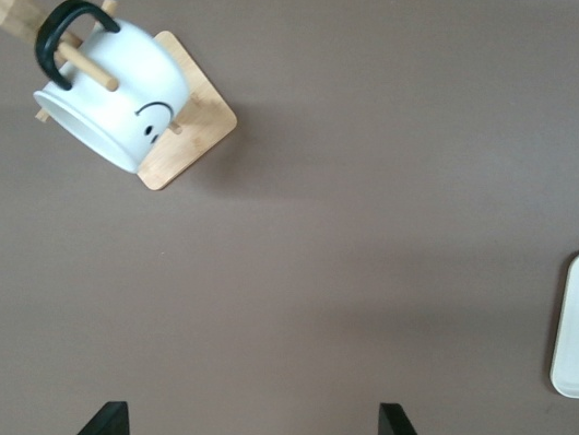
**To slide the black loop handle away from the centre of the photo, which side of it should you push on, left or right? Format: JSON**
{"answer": "right"}

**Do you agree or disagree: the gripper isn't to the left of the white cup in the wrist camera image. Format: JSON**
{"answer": "agree"}

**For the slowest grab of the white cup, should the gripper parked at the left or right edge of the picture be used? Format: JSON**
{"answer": "right"}

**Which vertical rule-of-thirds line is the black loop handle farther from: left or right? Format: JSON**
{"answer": "right"}

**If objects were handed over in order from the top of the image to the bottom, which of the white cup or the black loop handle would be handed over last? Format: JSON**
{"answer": "the white cup"}

